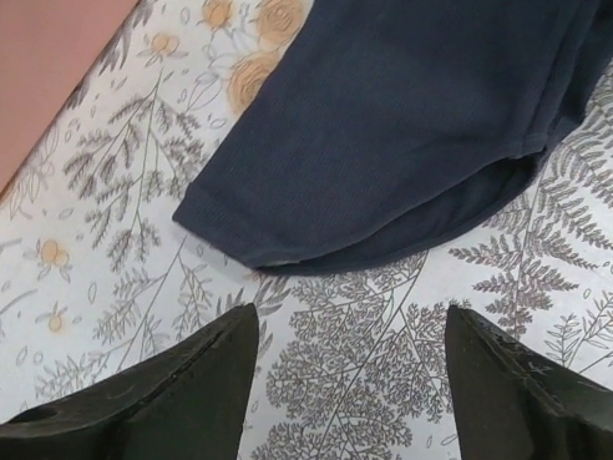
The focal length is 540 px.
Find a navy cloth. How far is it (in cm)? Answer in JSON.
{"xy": [424, 94], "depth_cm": 26.6}
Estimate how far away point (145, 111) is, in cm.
31.1
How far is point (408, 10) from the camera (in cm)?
27.4
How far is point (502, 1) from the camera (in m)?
0.260
